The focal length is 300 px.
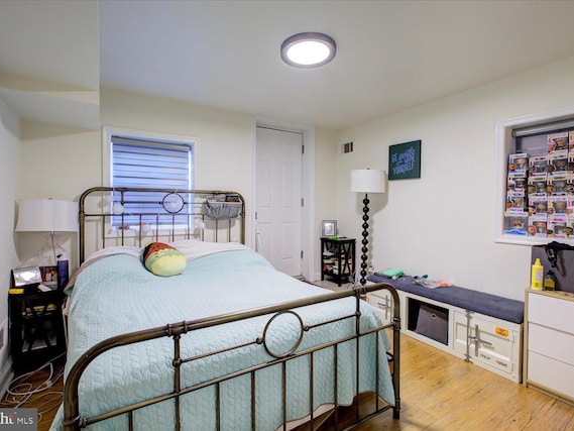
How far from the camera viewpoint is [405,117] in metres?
3.44

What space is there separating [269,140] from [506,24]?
109 inches

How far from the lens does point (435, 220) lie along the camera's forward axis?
3123 millimetres

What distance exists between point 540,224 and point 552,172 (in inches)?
17.1

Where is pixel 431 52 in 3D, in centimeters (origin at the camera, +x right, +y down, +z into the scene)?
(107, -121, 218)

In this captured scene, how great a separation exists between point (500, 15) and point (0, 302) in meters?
3.65

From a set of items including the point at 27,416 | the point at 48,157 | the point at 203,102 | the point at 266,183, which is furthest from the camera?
the point at 266,183

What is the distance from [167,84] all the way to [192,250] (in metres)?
1.57

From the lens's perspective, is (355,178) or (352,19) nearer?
(352,19)

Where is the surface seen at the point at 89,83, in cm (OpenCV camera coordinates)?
(-132, -88, 199)

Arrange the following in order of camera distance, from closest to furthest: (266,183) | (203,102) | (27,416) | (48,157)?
(27,416), (48,157), (203,102), (266,183)

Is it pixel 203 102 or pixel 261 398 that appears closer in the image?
pixel 261 398

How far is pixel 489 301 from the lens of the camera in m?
2.37

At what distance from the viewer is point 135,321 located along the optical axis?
56.2 inches

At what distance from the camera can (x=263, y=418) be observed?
1289 mm

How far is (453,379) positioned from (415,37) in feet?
7.89

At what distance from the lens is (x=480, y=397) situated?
6.26 ft

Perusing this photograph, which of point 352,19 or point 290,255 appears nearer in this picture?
point 352,19

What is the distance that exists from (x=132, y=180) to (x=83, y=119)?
2.36ft

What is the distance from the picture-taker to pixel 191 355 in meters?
1.17

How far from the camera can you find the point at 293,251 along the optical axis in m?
4.27

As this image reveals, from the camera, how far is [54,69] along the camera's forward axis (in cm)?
178

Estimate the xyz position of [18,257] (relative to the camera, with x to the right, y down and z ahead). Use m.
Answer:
(-2.22, 0.35, 2.47)
